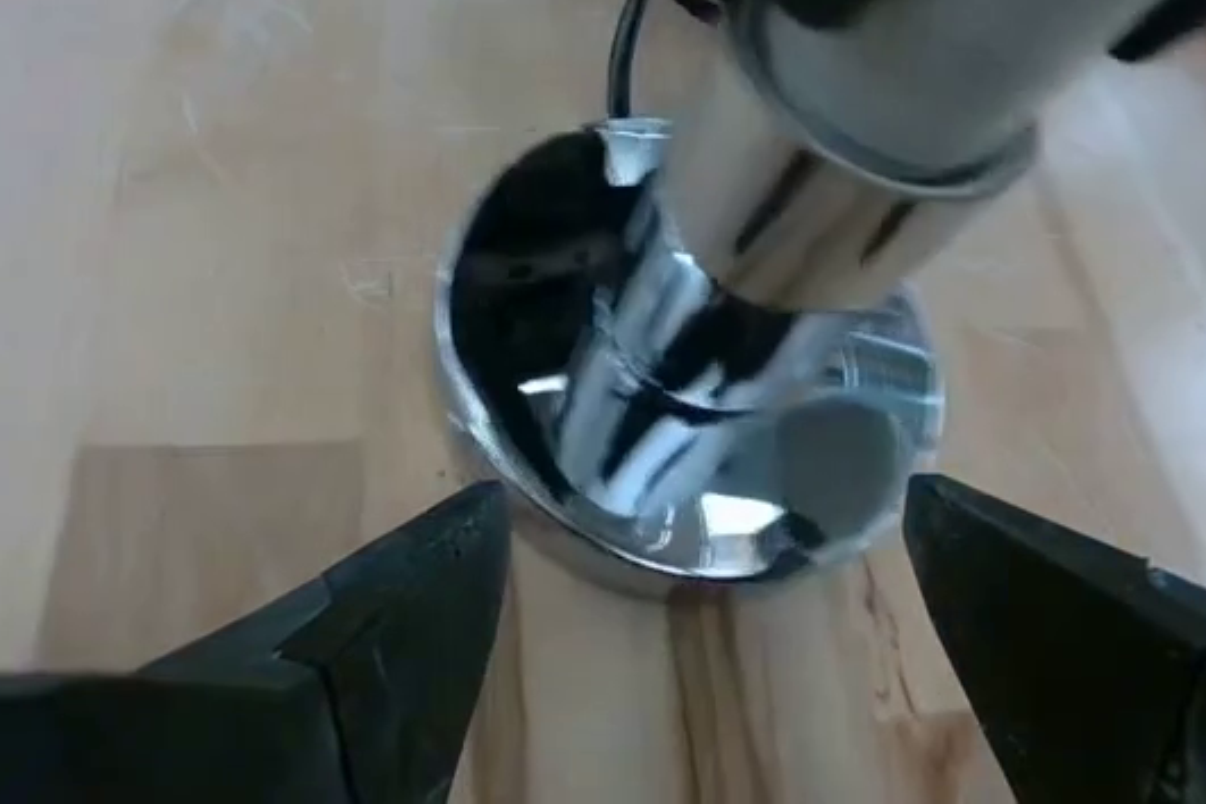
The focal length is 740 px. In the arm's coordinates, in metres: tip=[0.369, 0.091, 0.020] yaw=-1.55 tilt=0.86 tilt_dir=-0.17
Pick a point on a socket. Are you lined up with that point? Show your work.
Socket: at (691, 441)
Where the gripper would land if it went straight down: (689, 546)
Gap right in the picture ≈ -0.002 m
Gap up in the picture ≈ 0.016 m
Picture right, in the arm's axes = (cos(yaw), sin(yaw)) = (cos(-1.55), sin(-1.55)) = (0.021, -1.000)
Picture up, in the arm's axes = (-sin(yaw), cos(yaw)) = (1.000, 0.021)
Move = gap right × picture right + gap up × picture up = -0.002 × (0.021, -1.000) + 0.016 × (1.000, 0.021) = (0.016, 0.002) m
Target = tip + move = (0.369, 0.091) + (0.016, 0.002) = (0.385, 0.093) m
Distance to move = √(0.016² + 0.002²) = 0.016 m
Lined up (within 0.02 m)? 0.016 < 0.02, so yes
